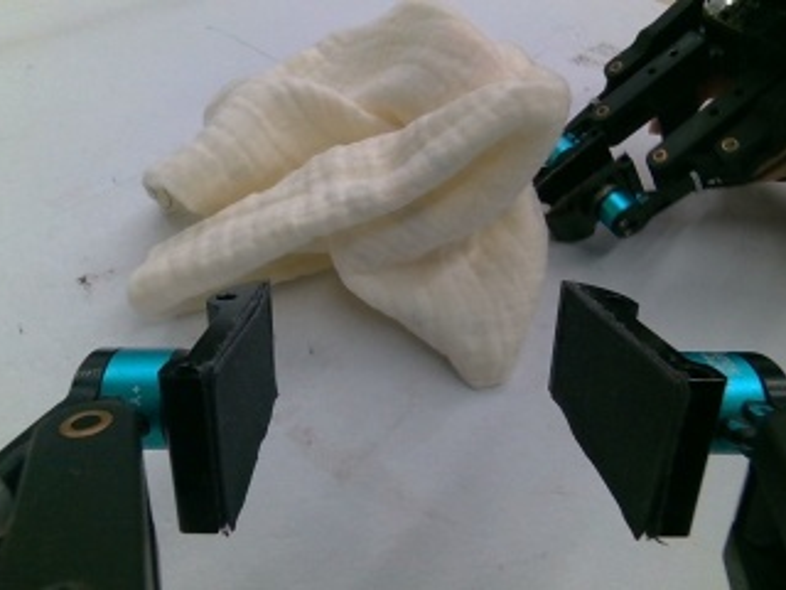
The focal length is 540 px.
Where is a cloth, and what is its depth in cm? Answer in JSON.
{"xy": [384, 185], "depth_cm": 15.9}
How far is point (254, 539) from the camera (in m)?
0.148
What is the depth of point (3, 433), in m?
0.159
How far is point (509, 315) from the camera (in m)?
0.186
